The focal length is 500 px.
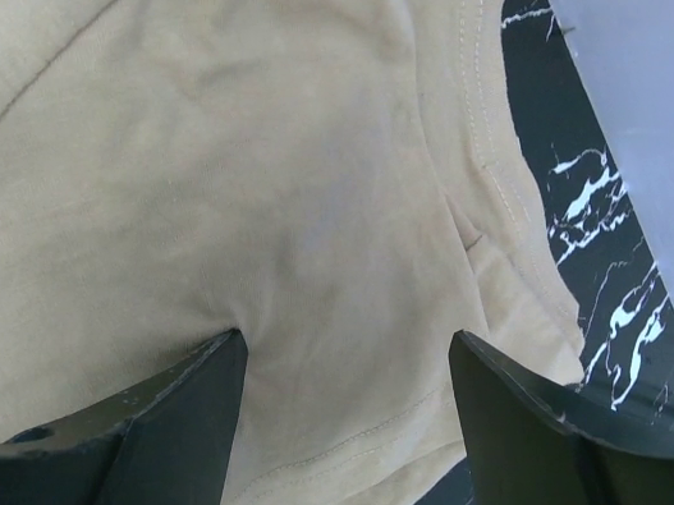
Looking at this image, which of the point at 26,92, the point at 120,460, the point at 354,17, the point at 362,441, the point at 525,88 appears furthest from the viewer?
the point at 525,88

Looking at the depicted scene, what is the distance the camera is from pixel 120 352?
126 millimetres

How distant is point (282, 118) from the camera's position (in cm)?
13.8

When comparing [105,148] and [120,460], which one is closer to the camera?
[120,460]

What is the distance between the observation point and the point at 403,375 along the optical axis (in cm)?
17.3

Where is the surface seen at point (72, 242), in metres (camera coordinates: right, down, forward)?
(-0.061, -0.002, 0.116)

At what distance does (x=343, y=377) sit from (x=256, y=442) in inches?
1.33

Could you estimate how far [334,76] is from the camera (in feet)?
0.479

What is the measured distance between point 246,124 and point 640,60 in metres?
0.168

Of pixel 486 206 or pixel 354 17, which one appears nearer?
pixel 354 17

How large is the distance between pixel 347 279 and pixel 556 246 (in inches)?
5.09

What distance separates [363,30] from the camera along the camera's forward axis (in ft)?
0.489

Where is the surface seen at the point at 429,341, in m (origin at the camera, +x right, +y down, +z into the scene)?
(0.032, 0.032, 0.175)

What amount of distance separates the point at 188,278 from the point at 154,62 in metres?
0.052

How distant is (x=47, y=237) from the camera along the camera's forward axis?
4.46 inches

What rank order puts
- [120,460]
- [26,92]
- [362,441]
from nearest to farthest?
[120,460] < [26,92] < [362,441]

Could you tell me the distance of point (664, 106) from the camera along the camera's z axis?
211 millimetres

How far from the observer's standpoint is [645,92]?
0.212 metres

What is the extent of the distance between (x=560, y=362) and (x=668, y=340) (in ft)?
0.555

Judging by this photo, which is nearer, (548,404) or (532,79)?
(548,404)

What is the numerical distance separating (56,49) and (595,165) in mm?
228

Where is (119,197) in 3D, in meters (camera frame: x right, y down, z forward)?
(-0.051, -0.013, 0.119)

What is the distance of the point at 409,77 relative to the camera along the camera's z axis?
0.160m
